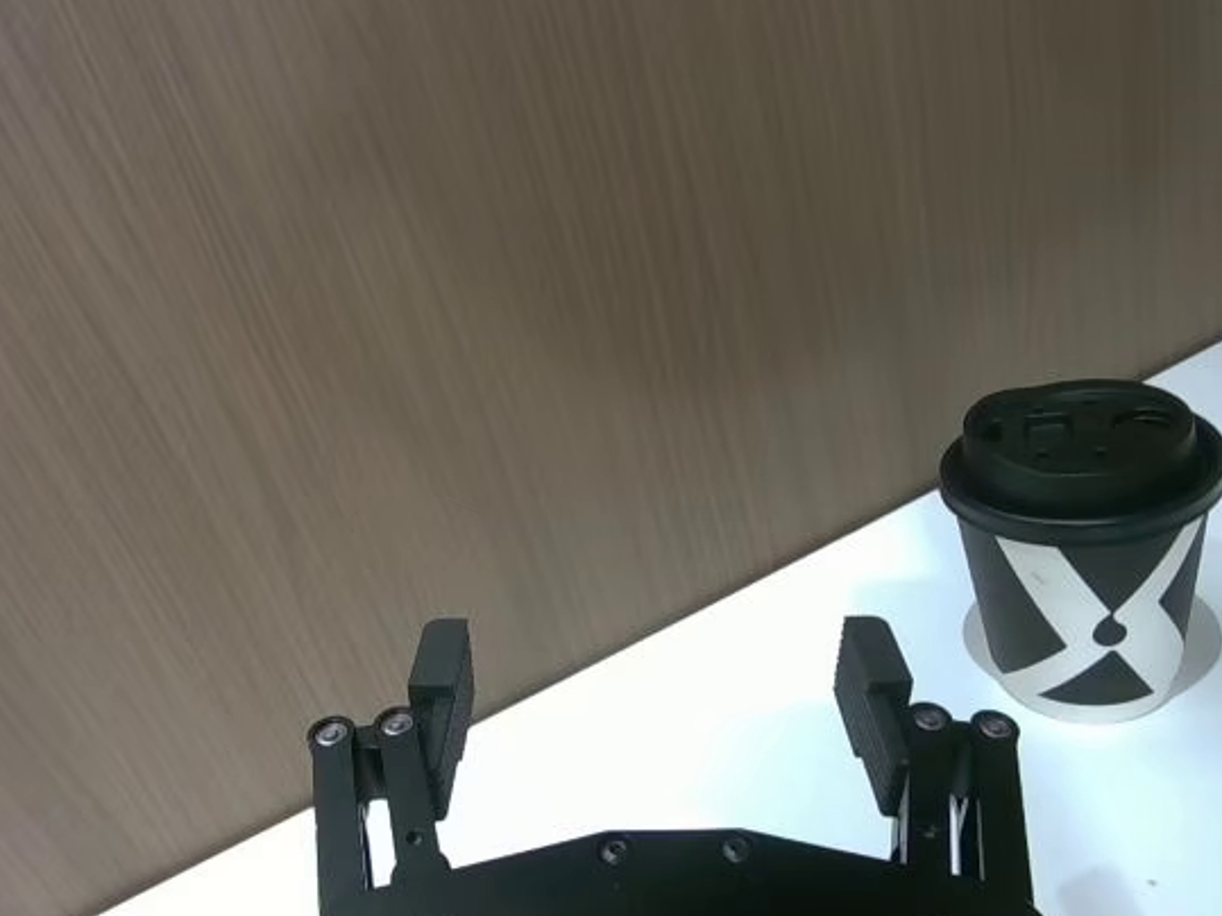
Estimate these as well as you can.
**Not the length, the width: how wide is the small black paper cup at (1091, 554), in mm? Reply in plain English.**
The width of the small black paper cup at (1091, 554) is 82 millimetres.

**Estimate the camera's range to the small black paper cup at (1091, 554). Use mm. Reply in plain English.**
Relative to the camera, the small black paper cup at (1091, 554) sits at a depth of 281 millimetres.

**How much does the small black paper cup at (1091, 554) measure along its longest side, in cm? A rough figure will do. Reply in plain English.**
Lengthwise, the small black paper cup at (1091, 554) comes in at around 12 centimetres.

